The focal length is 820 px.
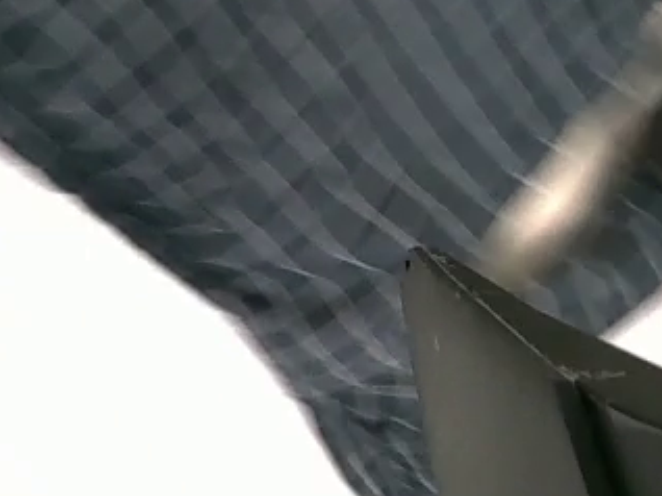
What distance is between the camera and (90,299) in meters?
0.35

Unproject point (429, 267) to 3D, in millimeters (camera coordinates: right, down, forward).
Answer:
(16, 3, 138)

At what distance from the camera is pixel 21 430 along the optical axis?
356 mm

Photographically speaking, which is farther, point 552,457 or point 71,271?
point 71,271

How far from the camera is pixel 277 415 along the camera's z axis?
17.23 inches

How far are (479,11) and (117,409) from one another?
23.8 centimetres

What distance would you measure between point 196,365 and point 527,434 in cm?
31.2

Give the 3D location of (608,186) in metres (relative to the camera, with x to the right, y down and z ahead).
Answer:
(0.110, -0.025, 0.344)

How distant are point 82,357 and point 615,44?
0.829ft

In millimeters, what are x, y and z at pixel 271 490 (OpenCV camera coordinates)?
(-34, 132, 460)

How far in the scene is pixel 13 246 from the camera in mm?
316

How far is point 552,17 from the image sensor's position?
0.969ft

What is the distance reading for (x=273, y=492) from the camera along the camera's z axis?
46.2cm

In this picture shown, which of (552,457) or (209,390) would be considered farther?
(209,390)

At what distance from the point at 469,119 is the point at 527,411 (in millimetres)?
213

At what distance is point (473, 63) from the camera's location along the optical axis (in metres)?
0.29

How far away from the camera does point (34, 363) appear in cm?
34.5

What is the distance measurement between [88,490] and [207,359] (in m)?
0.09

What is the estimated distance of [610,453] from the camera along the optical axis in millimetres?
78

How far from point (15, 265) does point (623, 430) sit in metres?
0.29
